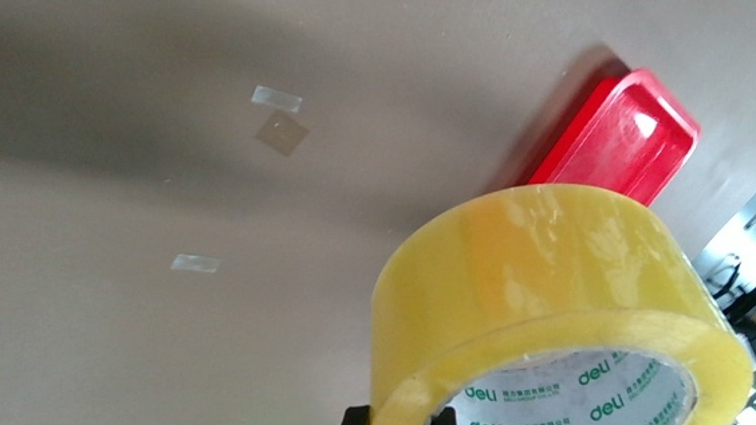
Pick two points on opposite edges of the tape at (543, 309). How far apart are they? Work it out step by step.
Actual size ≈ 10.0 cm
Edges: (373, 340), (735, 338)
Size in the image = √((735 − 373)² + (340 − 338)²) = 362 px
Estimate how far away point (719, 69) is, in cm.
61.7
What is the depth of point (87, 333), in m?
0.341
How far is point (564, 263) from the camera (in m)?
0.135
